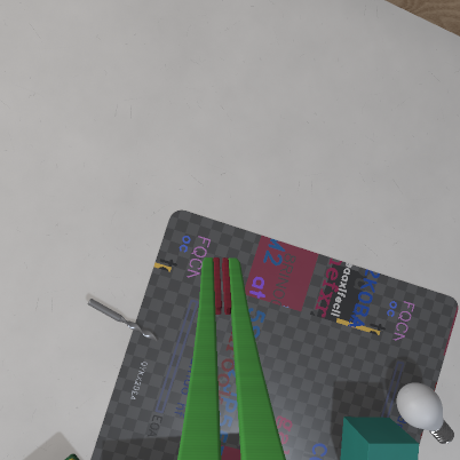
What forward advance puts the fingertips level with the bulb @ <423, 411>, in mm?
89
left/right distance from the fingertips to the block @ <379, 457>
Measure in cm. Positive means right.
14.3
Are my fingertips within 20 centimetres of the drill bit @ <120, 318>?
nope
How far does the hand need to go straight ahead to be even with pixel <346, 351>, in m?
0.136
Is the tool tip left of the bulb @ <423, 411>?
yep
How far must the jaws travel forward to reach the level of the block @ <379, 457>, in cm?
5.8
